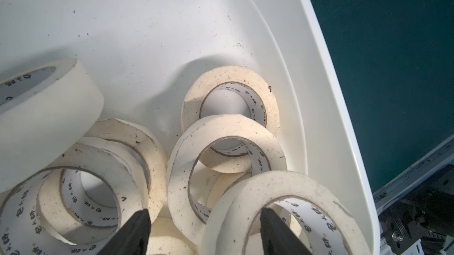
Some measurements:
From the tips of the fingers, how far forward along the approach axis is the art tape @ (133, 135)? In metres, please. 0.077 metres
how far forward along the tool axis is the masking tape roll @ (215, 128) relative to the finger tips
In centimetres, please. 6.6 centimetres
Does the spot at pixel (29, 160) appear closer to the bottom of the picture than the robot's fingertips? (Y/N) N
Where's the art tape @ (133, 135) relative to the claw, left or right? left
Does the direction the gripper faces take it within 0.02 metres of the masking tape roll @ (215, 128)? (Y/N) Y
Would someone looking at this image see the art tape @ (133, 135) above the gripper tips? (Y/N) Y
